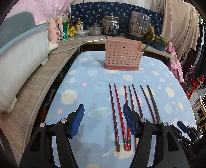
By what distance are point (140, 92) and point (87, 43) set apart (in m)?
0.574

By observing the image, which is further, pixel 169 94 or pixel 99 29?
pixel 99 29

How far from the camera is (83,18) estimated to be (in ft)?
2.894

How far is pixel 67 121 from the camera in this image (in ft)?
0.231

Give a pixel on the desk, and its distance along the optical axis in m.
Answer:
(80, 80), 0.321 m

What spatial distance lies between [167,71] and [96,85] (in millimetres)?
514

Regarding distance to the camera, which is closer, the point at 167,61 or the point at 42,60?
the point at 42,60

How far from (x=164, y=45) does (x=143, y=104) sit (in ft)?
2.756

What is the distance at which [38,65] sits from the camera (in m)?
0.252

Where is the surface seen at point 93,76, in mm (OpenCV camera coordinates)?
(-42, -32, 341)

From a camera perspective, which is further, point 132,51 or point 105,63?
point 105,63

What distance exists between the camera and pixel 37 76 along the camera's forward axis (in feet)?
0.772

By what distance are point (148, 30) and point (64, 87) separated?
100.9cm

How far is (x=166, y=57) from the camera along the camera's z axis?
74.5 centimetres

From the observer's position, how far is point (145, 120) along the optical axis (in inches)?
2.75

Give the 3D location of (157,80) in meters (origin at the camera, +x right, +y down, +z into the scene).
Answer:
(0.285, -0.017, 0.342)

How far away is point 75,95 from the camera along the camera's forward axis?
267 mm

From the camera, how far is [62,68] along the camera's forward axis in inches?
12.64
